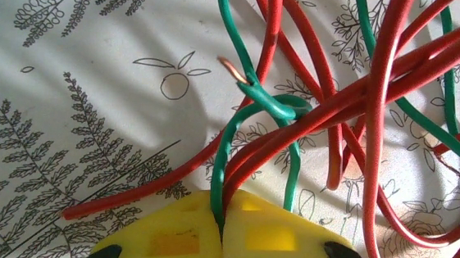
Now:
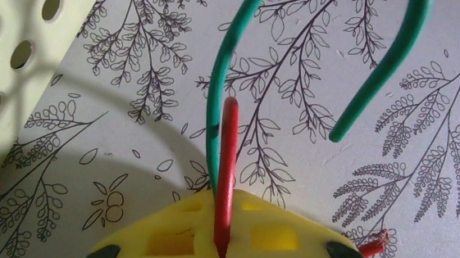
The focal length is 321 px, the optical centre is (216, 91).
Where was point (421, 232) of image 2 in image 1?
out of view
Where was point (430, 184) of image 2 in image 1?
out of view
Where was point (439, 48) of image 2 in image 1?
out of view
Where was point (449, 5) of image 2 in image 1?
out of view
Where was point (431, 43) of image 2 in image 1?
out of view
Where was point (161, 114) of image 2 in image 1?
out of view
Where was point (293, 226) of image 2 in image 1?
on the gripper
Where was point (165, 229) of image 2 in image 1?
on the gripper
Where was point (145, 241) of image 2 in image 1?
on the gripper
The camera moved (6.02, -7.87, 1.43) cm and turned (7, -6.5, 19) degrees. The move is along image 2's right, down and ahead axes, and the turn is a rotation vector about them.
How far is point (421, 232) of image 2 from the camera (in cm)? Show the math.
Same point in image 1: out of view, so can't triangulate
Depth ≈ 9.7 cm
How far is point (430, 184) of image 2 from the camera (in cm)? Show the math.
Same point in image 1: out of view, so can't triangulate
Depth ≈ 10.1 cm
